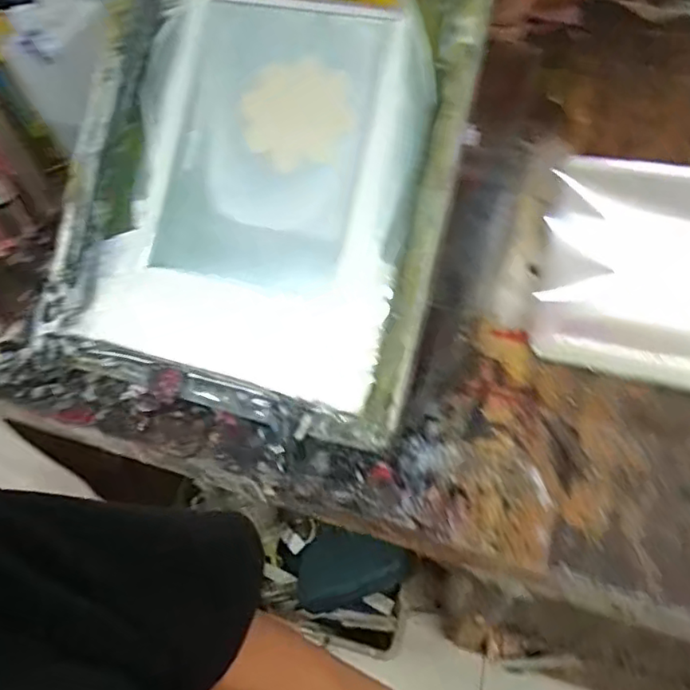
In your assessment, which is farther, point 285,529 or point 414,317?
point 285,529

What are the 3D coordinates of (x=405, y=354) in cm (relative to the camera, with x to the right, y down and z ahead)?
(5.1, 0.8, 51.7)

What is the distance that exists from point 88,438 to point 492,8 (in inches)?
22.57

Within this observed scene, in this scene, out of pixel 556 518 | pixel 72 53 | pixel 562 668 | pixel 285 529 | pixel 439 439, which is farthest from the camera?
pixel 285 529

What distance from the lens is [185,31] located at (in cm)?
65.5

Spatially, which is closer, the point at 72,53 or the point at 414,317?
the point at 414,317

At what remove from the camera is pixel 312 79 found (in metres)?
0.567

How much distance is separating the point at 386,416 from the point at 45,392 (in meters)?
0.345

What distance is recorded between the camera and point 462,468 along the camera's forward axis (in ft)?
1.829

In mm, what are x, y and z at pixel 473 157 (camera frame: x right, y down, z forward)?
(164, -239, 782)

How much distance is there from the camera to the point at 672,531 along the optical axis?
19.85 inches

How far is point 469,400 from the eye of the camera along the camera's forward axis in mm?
592

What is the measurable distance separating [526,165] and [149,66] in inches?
17.09

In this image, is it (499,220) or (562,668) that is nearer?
(499,220)

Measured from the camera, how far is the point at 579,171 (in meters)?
0.674

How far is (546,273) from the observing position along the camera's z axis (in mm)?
625

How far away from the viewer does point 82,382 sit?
0.630 metres

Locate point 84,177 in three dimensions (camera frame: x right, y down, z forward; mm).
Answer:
(-250, -162, 614)

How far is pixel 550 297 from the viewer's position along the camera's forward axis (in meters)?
0.602

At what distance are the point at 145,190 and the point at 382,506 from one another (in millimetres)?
399

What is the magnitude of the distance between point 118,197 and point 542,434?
46.4 cm

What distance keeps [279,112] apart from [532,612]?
634mm

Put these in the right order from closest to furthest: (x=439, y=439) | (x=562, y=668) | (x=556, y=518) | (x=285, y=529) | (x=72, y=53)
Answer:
1. (x=556, y=518)
2. (x=439, y=439)
3. (x=72, y=53)
4. (x=562, y=668)
5. (x=285, y=529)
